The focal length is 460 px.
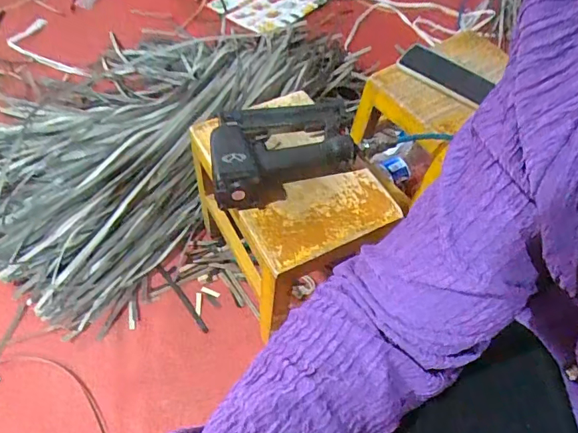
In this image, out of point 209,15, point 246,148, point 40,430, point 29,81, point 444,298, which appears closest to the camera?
point 444,298

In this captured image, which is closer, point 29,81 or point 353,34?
point 29,81

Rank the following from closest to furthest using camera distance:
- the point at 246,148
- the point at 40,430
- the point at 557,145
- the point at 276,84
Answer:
the point at 557,145 < the point at 246,148 < the point at 40,430 < the point at 276,84

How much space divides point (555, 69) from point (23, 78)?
1.211 m

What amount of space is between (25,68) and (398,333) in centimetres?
115.5

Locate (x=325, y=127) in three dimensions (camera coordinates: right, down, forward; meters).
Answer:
(0.054, -0.130, 0.677)

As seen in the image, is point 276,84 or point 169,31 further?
point 169,31

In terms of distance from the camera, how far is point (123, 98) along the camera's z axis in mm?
1041

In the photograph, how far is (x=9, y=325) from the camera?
0.757 metres

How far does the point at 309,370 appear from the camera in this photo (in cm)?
25.4

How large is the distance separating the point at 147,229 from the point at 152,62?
0.481 meters

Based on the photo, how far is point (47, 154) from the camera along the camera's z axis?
0.849 meters

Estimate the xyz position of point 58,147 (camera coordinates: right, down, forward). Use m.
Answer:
(-0.426, -0.127, 0.856)

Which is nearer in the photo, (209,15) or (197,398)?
(197,398)

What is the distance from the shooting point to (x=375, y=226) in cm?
60.2

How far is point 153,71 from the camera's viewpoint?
43.48 inches

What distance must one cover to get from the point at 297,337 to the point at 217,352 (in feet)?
1.782

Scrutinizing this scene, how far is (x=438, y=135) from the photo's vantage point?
2.269 feet

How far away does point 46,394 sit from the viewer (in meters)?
0.704

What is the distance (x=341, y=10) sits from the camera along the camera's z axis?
1465 mm

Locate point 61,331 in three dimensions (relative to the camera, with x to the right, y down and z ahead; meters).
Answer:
(-0.370, 0.186, 0.753)

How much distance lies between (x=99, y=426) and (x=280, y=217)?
419mm

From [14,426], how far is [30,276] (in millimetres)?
238
